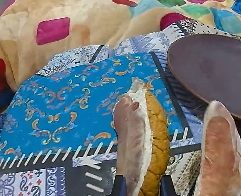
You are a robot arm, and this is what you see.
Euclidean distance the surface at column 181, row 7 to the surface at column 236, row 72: 15.6 in
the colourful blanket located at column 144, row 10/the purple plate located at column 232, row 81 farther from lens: the colourful blanket
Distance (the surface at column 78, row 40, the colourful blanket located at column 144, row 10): 6.8 in
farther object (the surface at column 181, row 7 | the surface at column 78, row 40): the surface at column 181, row 7
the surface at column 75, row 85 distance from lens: 8.8 in
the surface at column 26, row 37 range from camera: 17.8 in
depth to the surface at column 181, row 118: 6.9 in
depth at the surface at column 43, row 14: 18.9 in
